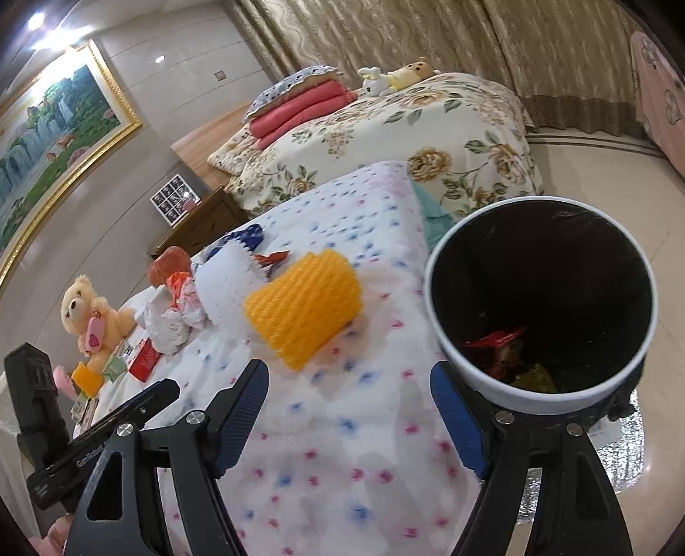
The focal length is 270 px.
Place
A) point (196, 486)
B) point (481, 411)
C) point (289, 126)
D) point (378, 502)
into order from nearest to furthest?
point (196, 486)
point (481, 411)
point (378, 502)
point (289, 126)

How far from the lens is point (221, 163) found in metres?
1.446

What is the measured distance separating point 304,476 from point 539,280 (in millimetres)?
304

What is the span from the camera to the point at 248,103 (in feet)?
5.619

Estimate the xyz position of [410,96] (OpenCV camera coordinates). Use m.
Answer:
(0.230, -0.638, 0.761)

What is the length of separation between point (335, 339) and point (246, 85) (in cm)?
243.5

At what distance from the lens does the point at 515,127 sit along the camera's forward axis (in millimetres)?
601

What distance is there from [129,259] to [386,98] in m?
1.659

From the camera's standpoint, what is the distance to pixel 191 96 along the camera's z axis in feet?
4.607

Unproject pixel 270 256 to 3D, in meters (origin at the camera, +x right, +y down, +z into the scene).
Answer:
(-0.080, -0.024, 0.290)

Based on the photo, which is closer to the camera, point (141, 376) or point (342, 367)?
point (342, 367)

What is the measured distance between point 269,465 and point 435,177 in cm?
85.2

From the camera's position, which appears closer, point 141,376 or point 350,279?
point 350,279

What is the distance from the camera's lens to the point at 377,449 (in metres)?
0.115

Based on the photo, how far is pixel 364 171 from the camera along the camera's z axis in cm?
39.2

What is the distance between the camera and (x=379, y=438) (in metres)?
0.120

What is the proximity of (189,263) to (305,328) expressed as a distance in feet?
1.280

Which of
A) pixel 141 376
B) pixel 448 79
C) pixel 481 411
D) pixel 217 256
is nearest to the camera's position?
pixel 481 411

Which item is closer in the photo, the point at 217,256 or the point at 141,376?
the point at 217,256

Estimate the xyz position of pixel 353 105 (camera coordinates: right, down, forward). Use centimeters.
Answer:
(4.6, -80.6, 106.3)

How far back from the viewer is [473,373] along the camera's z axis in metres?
0.136

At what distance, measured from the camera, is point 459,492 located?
88 mm

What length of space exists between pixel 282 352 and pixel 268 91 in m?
1.535
